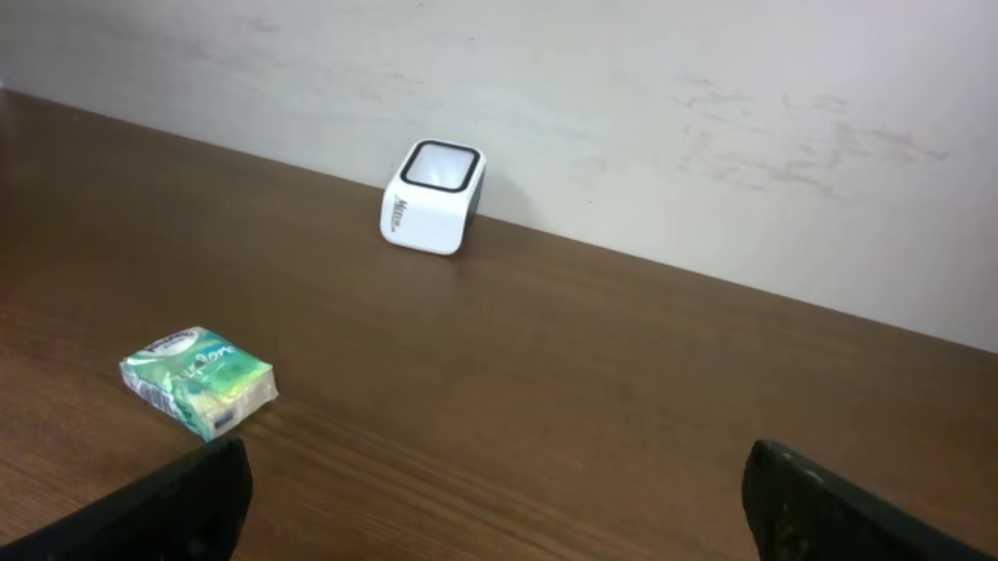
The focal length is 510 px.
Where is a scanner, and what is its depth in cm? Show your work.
Pixel: (432, 198)
Opposite edges: (387, 183), (475, 207)
Size in pixels = √((475 - 387)² + (207 - 183)²) = 91 px
Actual size ≈ 9.5 cm
Depth = focal length · actual size / size in pixels = 510 · 9.5 / 91 = 53.2 cm
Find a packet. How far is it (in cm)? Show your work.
Pixel: (198, 382)
Opposite edges: (173, 417), (225, 340)
Size in pixels = √((225 - 173)² + (417 - 340)²) = 93 px
Actual size ≈ 5.3 cm
Depth = focal length · actual size / size in pixels = 510 · 5.3 / 93 = 29.1 cm
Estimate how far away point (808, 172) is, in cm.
52.4
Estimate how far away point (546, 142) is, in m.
0.60
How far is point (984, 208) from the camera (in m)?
0.49
